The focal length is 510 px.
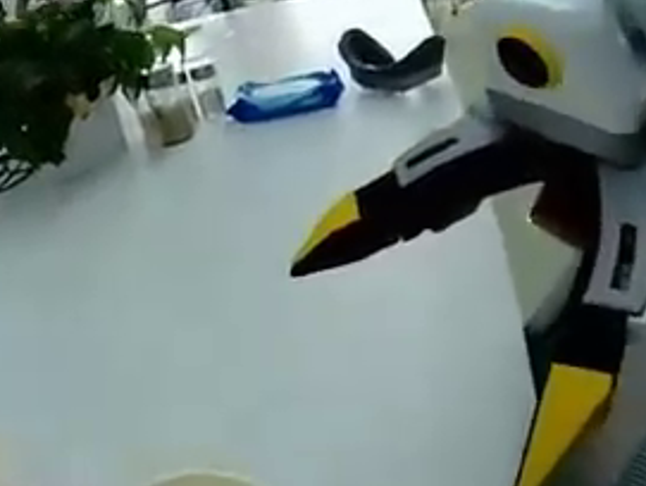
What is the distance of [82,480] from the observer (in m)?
0.30

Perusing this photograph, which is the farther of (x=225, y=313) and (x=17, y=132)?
(x=17, y=132)

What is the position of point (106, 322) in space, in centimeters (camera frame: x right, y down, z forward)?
(-20.3, 7.1, 43.6)

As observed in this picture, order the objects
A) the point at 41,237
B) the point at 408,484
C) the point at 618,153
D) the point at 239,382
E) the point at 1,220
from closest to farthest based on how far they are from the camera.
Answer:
the point at 618,153 → the point at 408,484 → the point at 239,382 → the point at 41,237 → the point at 1,220

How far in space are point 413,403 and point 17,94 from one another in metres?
0.61

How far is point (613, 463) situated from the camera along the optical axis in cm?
25.2

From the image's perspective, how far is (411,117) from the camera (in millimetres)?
666

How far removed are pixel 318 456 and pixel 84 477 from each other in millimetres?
172

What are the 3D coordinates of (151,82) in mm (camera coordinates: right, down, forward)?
(-254, -247, 702)

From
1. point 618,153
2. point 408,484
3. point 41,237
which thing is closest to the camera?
point 618,153

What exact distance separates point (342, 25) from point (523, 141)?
111.6 cm

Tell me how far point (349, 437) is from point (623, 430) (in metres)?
0.18

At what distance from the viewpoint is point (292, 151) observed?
0.64 meters

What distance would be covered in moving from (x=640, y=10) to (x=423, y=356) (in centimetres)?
26.9

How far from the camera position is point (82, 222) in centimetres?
60.5

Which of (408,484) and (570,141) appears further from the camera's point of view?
(408,484)

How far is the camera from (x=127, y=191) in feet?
2.13

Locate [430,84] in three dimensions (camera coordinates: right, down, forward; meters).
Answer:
(0.170, -0.254, 0.762)

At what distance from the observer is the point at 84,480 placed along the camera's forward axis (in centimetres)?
30.0

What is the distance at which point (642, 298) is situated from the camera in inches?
5.58

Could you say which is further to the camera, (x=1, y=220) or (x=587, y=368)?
(x=1, y=220)

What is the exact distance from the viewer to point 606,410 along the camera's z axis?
0.14 m

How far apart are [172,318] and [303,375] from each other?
0.14 m
